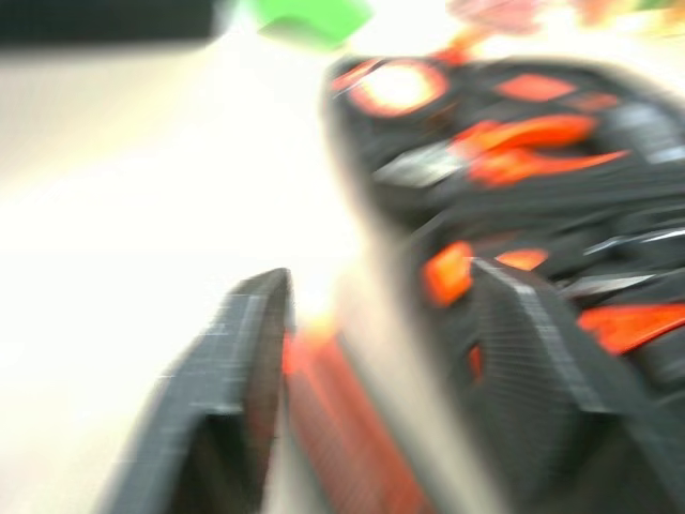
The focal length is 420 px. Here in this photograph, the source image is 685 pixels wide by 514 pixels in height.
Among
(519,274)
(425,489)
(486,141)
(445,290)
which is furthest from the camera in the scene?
(486,141)

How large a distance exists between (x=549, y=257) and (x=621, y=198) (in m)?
0.068

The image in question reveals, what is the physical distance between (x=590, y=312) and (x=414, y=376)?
8.2cm

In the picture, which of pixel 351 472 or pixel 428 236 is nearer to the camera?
pixel 351 472

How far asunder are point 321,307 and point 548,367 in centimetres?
11.3

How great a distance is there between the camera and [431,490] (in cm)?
12.6

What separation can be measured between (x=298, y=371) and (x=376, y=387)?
0.028 meters

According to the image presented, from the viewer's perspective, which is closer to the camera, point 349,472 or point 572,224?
point 349,472

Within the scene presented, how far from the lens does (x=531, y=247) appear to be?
0.188m

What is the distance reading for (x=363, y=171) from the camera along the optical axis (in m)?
0.213

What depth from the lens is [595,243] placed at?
19.6 cm

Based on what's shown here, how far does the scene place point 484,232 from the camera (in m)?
0.190

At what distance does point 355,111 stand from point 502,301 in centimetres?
17.6

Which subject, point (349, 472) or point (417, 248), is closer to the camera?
point (349, 472)

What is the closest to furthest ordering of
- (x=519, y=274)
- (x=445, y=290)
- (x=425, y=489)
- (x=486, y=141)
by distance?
1. (x=519, y=274)
2. (x=425, y=489)
3. (x=445, y=290)
4. (x=486, y=141)

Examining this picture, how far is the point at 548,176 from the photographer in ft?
0.723

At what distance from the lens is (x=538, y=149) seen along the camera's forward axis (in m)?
0.237

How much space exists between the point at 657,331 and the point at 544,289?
12.9cm

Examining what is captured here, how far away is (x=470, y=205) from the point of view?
0.652 ft

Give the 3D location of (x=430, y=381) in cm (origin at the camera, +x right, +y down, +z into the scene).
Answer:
(3.1, 4.5, 15.2)

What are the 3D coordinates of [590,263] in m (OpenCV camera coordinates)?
(0.112, 0.003, 0.190)

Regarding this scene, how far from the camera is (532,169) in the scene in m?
0.221

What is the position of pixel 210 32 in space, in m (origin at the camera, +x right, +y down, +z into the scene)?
(-0.090, -0.152, 0.281)
